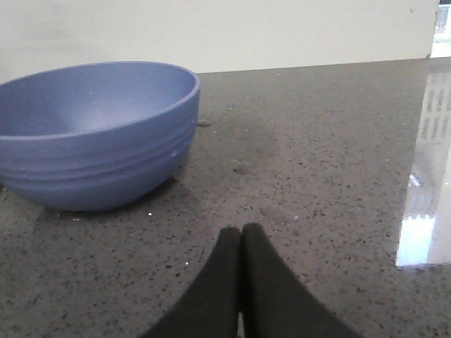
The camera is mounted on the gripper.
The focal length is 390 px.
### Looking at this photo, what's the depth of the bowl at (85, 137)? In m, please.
The camera is 0.193 m from the bowl at (85, 137).

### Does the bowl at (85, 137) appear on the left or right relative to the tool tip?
Should be left.

